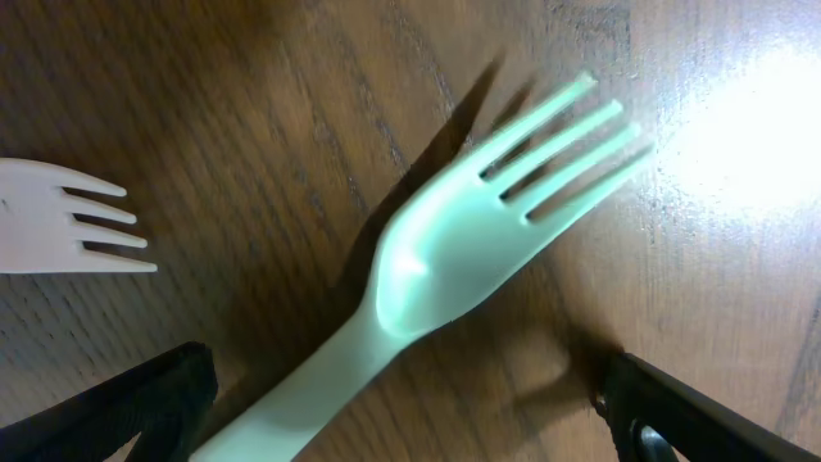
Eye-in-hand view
- From the wrist cam's point of view, where is the mint-green fork near <488, 244> relative to the gripper's aim, horizontally and vertically? Tell me briefly.
- Move 0.016 m right and 0.034 m up to align with the mint-green fork near <488, 244>.
- From the wrist cam's point of view, where is the white fork near <64, 231> relative to the gripper's aim, horizontally and vertically? Tell me briefly.
- Move 0.075 m left and 0.033 m up to align with the white fork near <64, 231>.
- How far should the end effector advance along its axis to be level with the white fork near <64, 231>? Tell me briefly.
- Close to 0.010 m.
